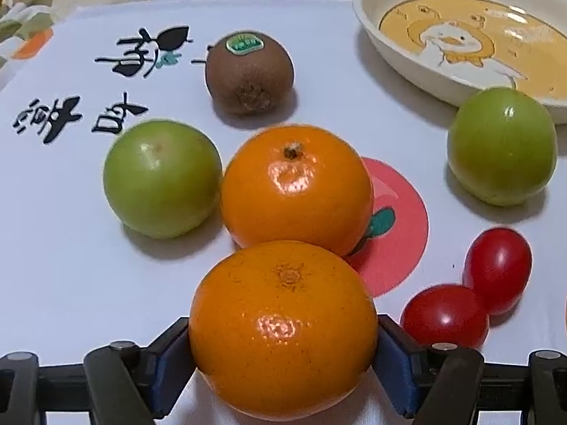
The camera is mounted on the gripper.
Would pulling the kiwi toward the green fruit at (163, 167) mean dragging it to the right in the image?
1) yes 2) no
-> 2)
A graduated filter darkens the photo progressively toward its bottom edge. Which of the green fruit at (163, 167) or the kiwi gets darkened more?
1) the green fruit 2) the kiwi
-> 1)
A person facing toward the camera: which side of the kiwi is the green fruit at (163, 167) on for them, right or left?
1) left 2) right
-> 2)
